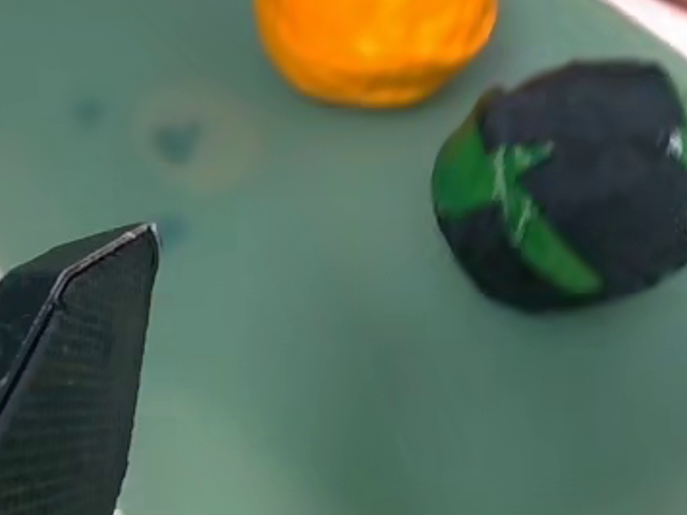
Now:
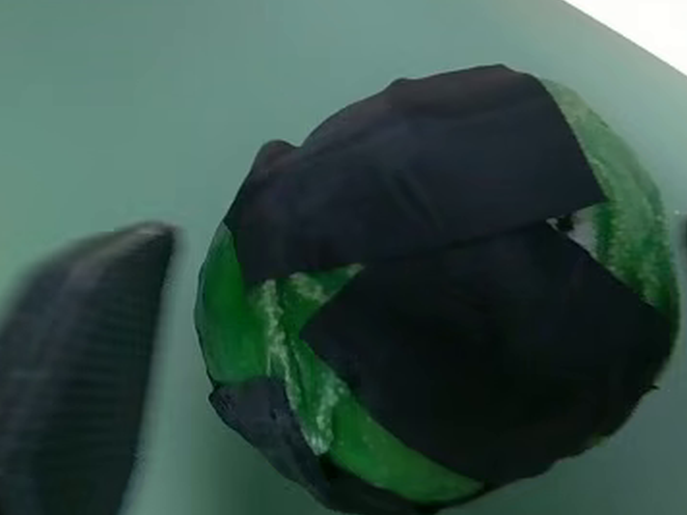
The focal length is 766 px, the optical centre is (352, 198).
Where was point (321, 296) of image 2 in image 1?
[529, 162]
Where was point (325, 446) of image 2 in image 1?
[518, 243]
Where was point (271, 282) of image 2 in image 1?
[504, 149]
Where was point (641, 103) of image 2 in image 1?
out of view
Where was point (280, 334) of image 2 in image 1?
[507, 176]
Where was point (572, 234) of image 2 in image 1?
[670, 143]
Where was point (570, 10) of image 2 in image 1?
[669, 50]
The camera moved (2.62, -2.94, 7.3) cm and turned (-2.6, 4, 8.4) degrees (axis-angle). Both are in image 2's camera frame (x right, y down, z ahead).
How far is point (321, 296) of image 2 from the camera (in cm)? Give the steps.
Match in image 1: (529, 162)
Lens distortion: small
Without the rotation = (529, 162) rotated by (2.6, -4, -8.4) degrees = (465, 106)
Shift in y = 106 − 296 = -190 px
Pixels from centre = 106 − 198 = -92 px
Depth = (focal length × move down − pixels from centre × move ahead) ÷ shift = (766 × (-2.94) − (-92) × 7.3) ÷ (-190) = (-2252.04 − (-671.6)) ÷ (-190) = -1580.44 ÷ (-190) = 8.3 cm
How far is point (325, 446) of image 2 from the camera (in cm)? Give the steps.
Match in image 1: (518, 243)
Lens distortion: small
Without the rotation = (518, 243) rotated by (2.6, -4, -8.4) degrees = (465, 187)
Shift in y = 187 − 446 = -259 px
Pixels from centre = 187 − 198 = -11 px
Depth = (focal length × move down − pixels from centre × move ahead) ÷ shift = (766 × (-2.94) − (-11) × 7.3) ÷ (-259) = (-2252.04 − (-80.3)) ÷ (-259) = -2171.74 ÷ (-259) = 8.4 cm
